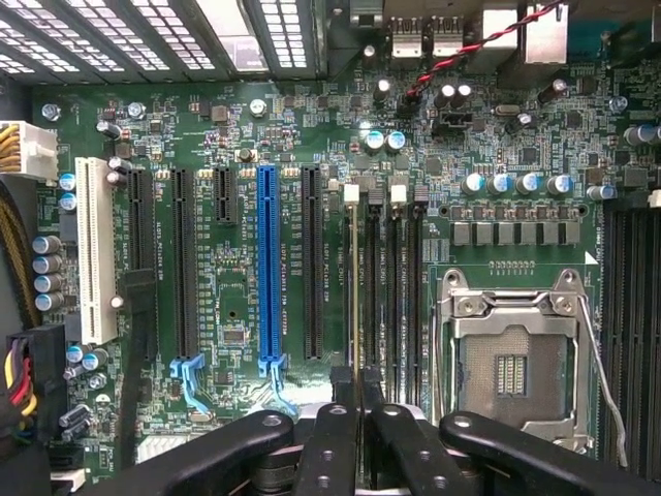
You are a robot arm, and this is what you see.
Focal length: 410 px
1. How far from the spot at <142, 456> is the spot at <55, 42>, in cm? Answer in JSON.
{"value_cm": 18.3}
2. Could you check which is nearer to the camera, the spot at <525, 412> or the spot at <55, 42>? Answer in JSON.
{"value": "spot at <55, 42>"}
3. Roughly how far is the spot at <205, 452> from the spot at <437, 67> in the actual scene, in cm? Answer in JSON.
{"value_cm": 15.5}
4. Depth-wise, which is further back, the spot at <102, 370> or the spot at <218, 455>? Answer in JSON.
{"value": "spot at <102, 370>"}
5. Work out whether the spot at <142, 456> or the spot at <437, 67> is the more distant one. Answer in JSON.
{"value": "spot at <142, 456>"}
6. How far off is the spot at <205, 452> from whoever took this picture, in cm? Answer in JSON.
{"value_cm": 8.6}
